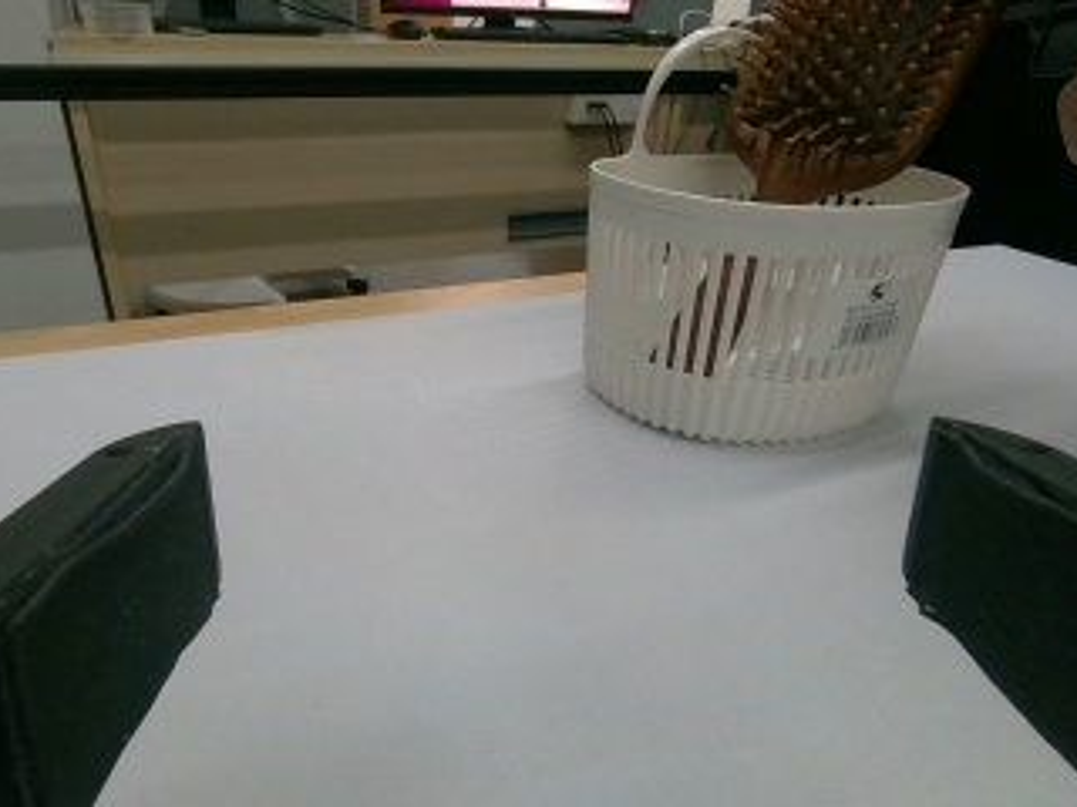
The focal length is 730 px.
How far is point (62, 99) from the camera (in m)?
0.901
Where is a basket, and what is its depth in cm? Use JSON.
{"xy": [755, 300], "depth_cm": 27.2}
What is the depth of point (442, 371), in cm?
36.4
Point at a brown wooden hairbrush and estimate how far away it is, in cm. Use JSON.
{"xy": [856, 65], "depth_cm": 28.2}
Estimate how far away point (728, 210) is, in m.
0.258
